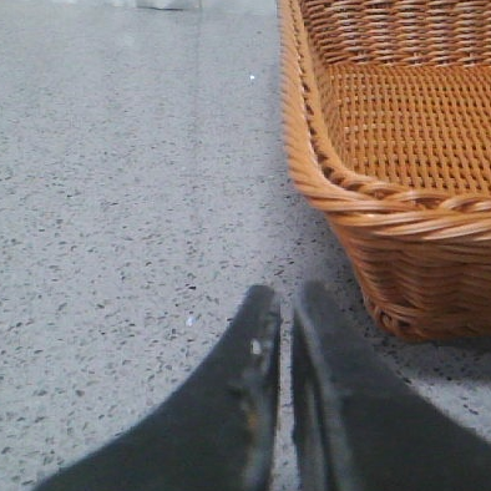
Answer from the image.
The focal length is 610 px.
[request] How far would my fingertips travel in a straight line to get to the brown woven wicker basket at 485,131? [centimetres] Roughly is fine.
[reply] Looks like 27 centimetres.
